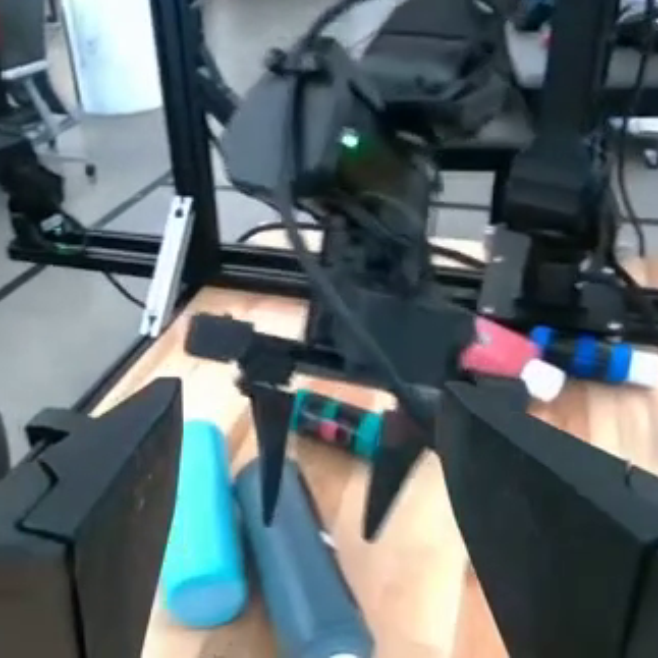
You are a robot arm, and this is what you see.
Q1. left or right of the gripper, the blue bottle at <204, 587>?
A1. left

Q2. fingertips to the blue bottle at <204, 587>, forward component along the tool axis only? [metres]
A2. 0.194 metres

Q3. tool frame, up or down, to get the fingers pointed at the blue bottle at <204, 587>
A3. down

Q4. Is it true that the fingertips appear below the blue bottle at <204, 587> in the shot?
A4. no

